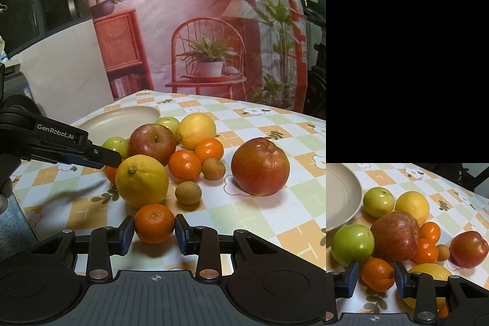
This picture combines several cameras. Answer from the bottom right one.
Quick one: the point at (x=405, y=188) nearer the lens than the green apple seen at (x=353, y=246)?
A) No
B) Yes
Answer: A
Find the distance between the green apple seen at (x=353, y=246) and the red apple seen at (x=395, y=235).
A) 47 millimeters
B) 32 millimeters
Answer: A
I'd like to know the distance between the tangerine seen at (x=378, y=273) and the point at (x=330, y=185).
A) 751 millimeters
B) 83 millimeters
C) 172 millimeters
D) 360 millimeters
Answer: C
